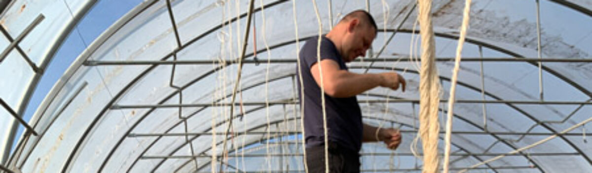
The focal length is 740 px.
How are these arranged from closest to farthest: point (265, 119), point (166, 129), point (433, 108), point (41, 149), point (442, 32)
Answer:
point (433, 108)
point (41, 149)
point (442, 32)
point (166, 129)
point (265, 119)

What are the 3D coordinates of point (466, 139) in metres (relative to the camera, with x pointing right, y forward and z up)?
(4.11, 17.78, -1.28)

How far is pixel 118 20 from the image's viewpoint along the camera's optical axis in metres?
9.16

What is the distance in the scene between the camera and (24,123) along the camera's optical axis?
830 cm

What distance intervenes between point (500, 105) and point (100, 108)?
8110 mm

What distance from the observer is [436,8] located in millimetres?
11070

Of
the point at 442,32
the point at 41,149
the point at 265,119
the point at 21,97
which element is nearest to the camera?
the point at 21,97

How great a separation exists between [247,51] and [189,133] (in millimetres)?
2320

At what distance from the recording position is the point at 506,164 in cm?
1798

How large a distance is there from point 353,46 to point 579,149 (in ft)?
44.2

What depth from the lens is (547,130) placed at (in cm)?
1501

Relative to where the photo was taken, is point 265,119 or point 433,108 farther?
point 265,119

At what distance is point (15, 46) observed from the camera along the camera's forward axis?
735cm

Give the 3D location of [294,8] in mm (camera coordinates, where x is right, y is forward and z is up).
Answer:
(-6, 2758, 292)

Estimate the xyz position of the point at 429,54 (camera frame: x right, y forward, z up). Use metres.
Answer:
(0.32, 1.75, 0.08)

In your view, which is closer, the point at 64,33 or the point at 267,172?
the point at 64,33

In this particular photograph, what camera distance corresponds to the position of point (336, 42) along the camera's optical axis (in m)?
2.99

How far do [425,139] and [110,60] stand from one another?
8.58 m

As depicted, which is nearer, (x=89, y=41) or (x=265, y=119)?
(x=89, y=41)

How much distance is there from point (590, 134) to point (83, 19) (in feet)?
32.4

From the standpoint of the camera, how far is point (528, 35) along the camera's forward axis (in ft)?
38.4

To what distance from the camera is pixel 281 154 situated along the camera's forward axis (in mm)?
14883

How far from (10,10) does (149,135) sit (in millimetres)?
6099
